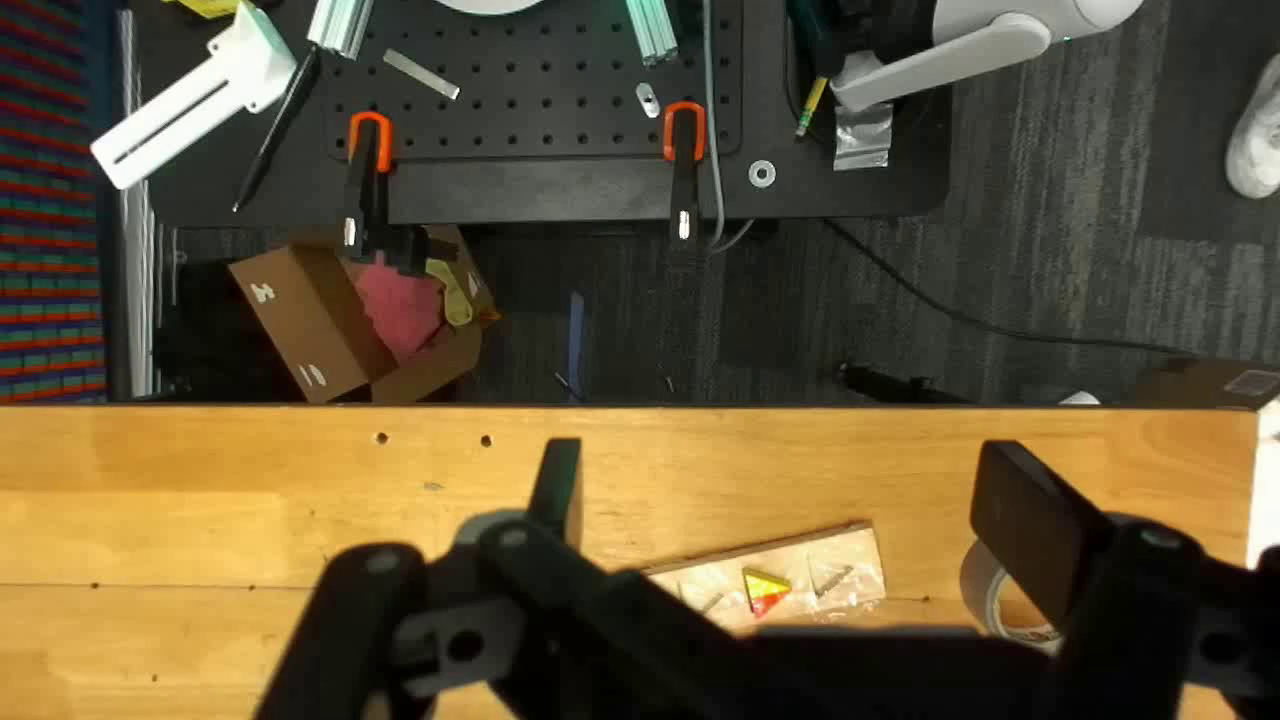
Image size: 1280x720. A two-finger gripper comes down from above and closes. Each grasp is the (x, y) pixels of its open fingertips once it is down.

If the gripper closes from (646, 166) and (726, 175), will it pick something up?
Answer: Yes

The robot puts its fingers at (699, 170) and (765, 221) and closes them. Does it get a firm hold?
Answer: No

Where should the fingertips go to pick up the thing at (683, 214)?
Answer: [[657, 181], [711, 182]]

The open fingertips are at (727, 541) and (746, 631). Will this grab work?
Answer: Yes

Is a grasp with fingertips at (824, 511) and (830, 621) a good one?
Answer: Yes

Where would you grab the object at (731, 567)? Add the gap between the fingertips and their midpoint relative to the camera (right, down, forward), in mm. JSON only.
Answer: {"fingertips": [[772, 529], [780, 626]], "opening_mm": 74, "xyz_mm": [98, 158, 543]}

